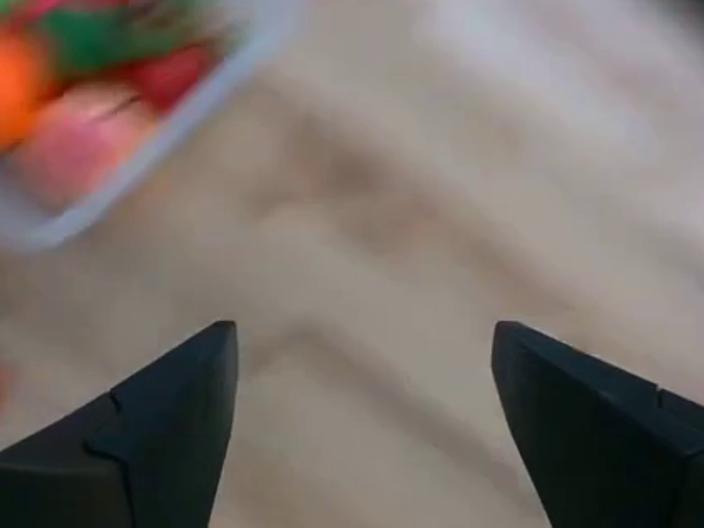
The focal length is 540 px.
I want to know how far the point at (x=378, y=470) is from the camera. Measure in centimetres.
30.0 cm
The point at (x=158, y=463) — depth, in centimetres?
6.5 cm
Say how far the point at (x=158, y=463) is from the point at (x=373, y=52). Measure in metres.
0.308 m
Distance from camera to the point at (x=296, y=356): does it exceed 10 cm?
Yes
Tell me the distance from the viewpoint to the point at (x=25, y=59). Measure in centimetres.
23.5 cm
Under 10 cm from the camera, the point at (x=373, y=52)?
No
